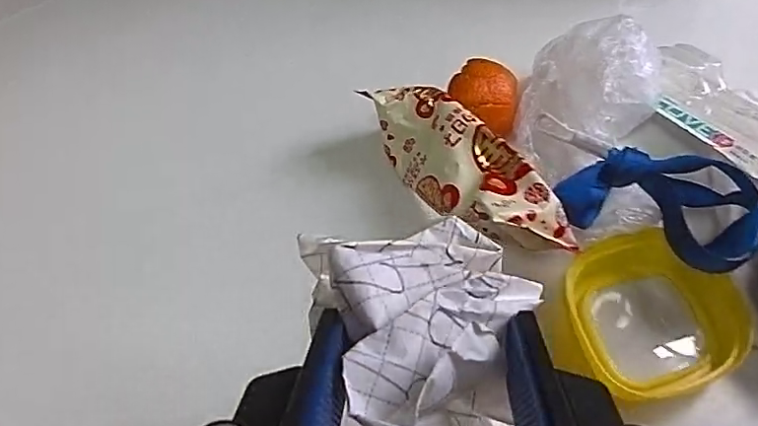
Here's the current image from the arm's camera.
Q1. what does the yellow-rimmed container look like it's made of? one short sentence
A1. It looks like it's made of plastic.

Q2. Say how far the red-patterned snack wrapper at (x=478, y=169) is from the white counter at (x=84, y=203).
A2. 7.5 in

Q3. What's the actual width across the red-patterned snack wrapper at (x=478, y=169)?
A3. 1.6 in

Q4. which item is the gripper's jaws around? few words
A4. the crumpled paper with lines

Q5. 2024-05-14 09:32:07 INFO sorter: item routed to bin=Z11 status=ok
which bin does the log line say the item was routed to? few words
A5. bin Z11

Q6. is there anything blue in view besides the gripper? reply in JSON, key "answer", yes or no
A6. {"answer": "yes"}

